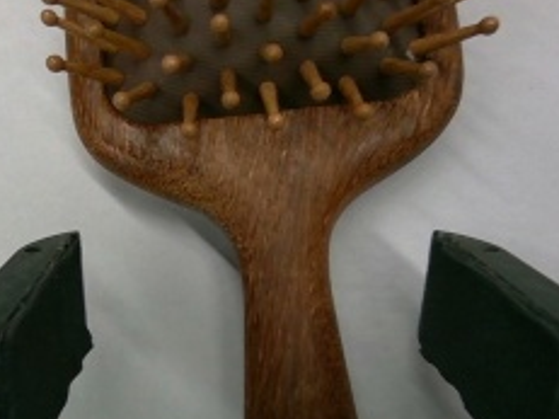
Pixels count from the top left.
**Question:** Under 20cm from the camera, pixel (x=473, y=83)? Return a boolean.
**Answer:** true

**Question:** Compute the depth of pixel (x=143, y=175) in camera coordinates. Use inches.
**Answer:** The range from the camera to pixel (x=143, y=175) is 4.2in.

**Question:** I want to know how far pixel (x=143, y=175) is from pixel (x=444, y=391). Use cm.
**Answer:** The direct distance between pixel (x=143, y=175) and pixel (x=444, y=391) works out to 7.8cm.

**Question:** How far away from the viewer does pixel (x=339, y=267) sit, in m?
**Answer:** The distance between the lens and pixel (x=339, y=267) is 0.120m.

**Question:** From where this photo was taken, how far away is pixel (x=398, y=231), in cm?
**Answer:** From where the picture was taken, pixel (x=398, y=231) is about 12.3cm away.

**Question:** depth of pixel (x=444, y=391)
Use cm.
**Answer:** In camera coordinates, pixel (x=444, y=391) has a depth of 11.6cm.

